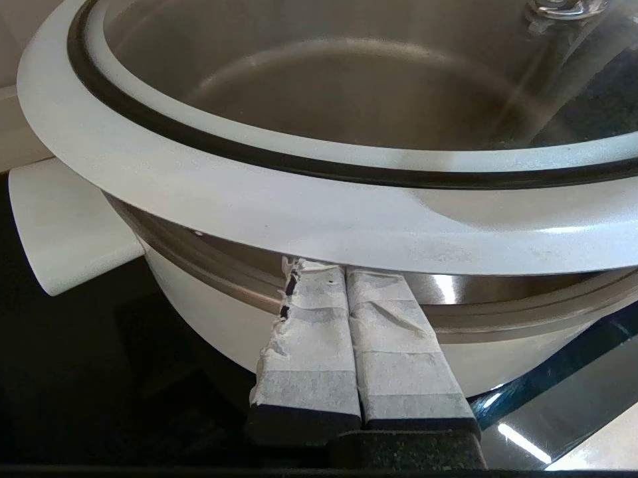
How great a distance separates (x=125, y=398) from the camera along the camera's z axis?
0.23m

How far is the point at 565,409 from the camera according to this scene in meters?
0.24

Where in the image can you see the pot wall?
(195,313)

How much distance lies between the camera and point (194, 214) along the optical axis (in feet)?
0.35

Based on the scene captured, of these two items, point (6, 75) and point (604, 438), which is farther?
point (6, 75)

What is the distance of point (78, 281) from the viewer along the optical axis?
0.20 metres

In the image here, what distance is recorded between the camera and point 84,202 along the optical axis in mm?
197

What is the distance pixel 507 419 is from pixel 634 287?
0.372 feet

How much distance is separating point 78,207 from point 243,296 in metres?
0.10

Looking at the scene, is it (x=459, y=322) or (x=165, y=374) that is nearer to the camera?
(x=459, y=322)

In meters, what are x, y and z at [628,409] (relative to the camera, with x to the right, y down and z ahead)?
(0.171, 0.095, 0.241)

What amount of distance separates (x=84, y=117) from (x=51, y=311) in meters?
0.18

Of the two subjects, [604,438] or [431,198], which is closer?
[431,198]

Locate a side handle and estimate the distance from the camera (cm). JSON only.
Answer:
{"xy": [68, 232], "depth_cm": 19.1}

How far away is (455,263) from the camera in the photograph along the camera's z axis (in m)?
0.10

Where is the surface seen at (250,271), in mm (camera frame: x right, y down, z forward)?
(-24, 11, 149)

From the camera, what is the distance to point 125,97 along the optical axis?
5.20 inches

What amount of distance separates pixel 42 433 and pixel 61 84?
0.606ft

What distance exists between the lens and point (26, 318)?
25.7cm
